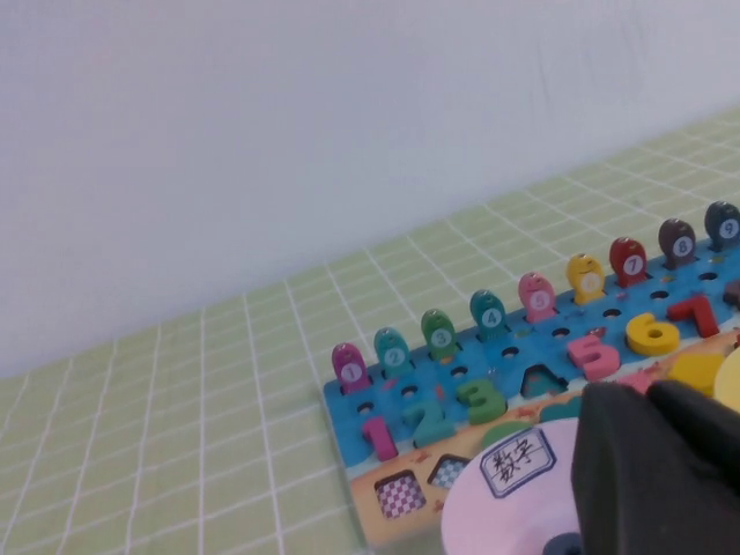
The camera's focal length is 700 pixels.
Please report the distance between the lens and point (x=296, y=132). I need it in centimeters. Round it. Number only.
72
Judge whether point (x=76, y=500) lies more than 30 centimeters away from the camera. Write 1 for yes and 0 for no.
1
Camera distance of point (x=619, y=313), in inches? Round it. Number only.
19
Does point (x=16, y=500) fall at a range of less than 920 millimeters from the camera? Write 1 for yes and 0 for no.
1
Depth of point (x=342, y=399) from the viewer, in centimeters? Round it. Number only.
51
